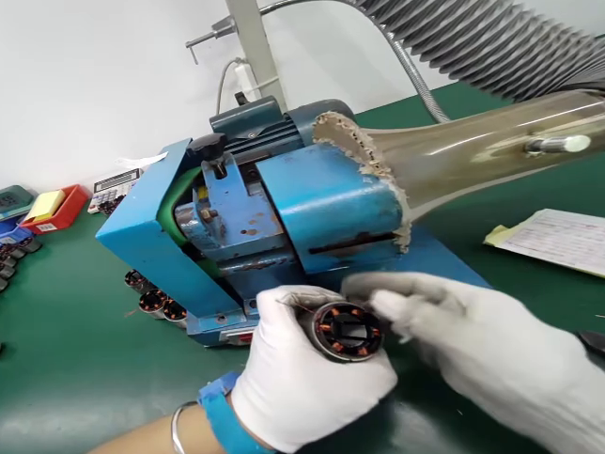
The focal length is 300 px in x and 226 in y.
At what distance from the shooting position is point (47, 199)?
2.190ft

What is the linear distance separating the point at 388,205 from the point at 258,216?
0.290 ft

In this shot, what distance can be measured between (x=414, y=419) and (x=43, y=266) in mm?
727

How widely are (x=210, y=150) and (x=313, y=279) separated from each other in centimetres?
19.3

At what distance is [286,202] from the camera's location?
23.2cm

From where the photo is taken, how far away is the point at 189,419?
198mm

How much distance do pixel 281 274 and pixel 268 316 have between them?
0.08 meters

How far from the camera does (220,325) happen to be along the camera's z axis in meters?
0.30

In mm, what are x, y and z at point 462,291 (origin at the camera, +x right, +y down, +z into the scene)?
(90, 53, 231)

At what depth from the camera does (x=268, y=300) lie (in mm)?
203

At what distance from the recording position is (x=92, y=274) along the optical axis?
494mm

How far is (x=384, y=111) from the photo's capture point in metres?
0.77

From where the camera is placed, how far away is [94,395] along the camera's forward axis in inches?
11.56

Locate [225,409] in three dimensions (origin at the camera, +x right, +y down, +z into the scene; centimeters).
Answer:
(-5.0, 16.7, 19.7)

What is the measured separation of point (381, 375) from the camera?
204 millimetres

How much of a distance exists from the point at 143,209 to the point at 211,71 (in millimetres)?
616

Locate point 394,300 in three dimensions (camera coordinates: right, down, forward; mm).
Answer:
(47, 55, 198)

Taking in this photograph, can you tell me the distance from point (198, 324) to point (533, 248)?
1.156 ft
